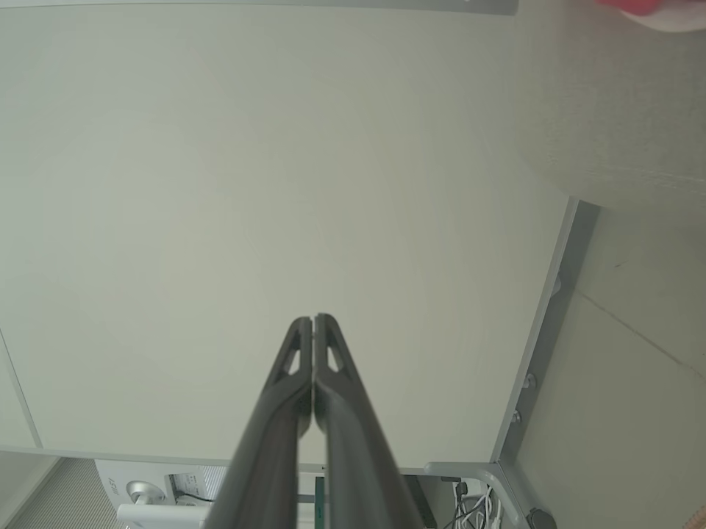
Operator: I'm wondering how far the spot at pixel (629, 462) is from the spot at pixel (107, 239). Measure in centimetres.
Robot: 101cm
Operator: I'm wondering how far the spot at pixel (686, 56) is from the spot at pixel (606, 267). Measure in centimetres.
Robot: 62cm
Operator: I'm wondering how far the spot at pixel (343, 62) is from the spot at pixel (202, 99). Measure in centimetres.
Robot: 24cm
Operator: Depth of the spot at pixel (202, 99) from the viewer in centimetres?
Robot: 61cm
